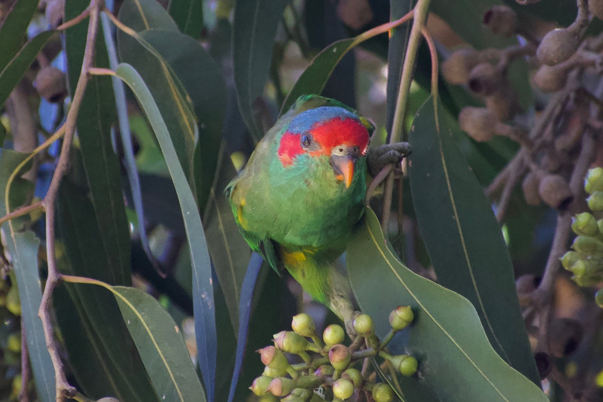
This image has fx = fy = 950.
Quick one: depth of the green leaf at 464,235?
34.7 centimetres.
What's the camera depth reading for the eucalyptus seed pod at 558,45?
36.0 centimetres.
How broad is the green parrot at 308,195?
6.9 centimetres.
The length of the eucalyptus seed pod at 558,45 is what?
1.7 centimetres.
